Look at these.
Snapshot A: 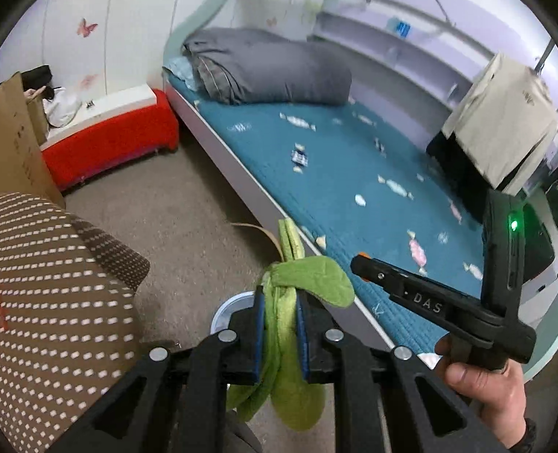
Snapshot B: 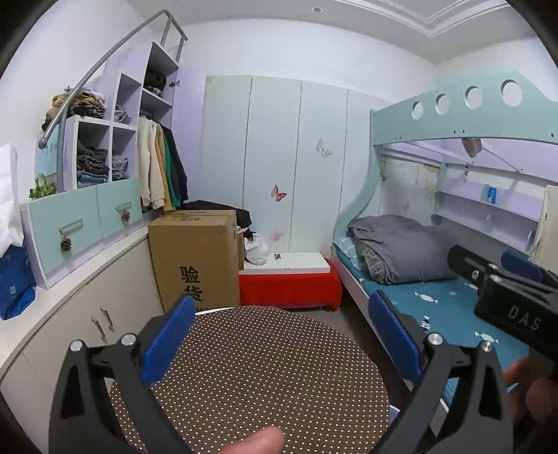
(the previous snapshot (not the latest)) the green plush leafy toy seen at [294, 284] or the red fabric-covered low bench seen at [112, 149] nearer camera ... The green plush leafy toy.
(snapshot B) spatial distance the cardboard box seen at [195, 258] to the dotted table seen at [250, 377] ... 78.1 cm.
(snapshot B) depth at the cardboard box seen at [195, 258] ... 102.8 cm.
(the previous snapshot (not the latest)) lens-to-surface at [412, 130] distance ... 119.5 cm.
